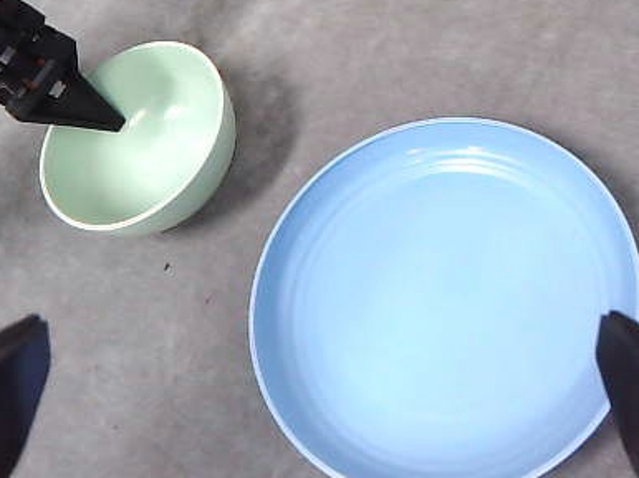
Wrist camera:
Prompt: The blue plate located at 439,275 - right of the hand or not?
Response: yes

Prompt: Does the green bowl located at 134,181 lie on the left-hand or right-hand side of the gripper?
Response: left

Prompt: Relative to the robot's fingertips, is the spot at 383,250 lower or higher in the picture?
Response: higher

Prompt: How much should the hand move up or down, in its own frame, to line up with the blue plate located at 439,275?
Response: down 129 mm

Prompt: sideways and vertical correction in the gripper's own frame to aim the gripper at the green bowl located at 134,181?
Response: left 127 mm, then down 125 mm

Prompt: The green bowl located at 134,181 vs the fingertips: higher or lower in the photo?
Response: higher

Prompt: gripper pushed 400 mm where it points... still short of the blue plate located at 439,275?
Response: no

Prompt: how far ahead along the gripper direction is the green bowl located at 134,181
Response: about 361 mm

